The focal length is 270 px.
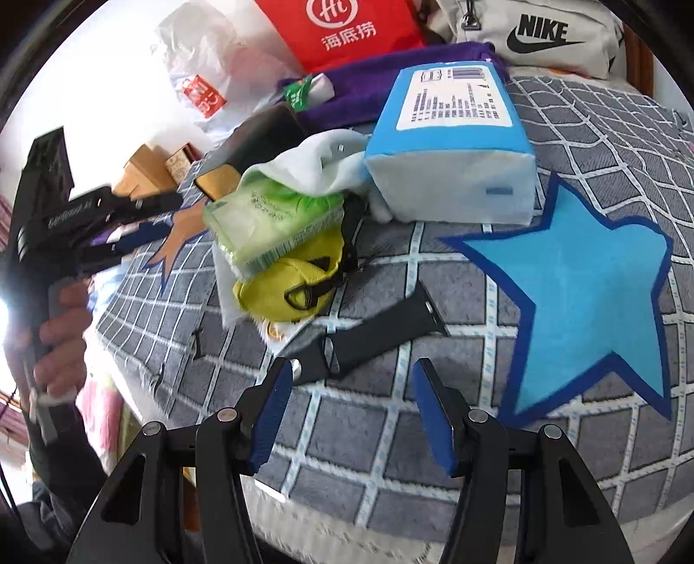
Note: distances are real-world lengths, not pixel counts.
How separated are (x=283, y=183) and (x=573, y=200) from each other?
18.2 centimetres

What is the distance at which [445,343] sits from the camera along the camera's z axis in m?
0.122

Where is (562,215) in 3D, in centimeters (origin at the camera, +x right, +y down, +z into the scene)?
(12.8, -4.9, 12.0)

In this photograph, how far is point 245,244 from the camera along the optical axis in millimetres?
123

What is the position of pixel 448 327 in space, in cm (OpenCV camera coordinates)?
(4.7, 1.6, 12.4)

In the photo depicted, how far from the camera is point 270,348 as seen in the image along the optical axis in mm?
163

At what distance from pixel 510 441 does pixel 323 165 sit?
0.512 feet

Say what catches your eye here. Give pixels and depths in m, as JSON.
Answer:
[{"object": "cloth", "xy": [321, 161], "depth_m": 0.139}, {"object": "green wipes pack", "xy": [269, 221], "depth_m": 0.133}, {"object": "black watch strap", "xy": [378, 334], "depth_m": 0.138}, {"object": "tissue pack", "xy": [451, 143], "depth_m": 0.106}, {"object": "yellow pouch", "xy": [291, 282], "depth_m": 0.138}]

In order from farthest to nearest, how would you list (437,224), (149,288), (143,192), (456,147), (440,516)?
1. (143,192)
2. (149,288)
3. (437,224)
4. (456,147)
5. (440,516)

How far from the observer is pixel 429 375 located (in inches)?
3.84

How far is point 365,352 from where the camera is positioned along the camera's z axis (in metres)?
0.137

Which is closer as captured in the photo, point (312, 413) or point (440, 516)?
point (440, 516)

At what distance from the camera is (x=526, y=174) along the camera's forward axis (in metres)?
0.100

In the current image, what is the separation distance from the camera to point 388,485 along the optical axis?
0.098 meters

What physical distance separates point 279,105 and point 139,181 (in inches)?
35.44

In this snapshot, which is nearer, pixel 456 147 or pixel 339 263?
pixel 456 147

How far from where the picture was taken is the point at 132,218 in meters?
0.132

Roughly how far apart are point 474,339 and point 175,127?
100.4cm
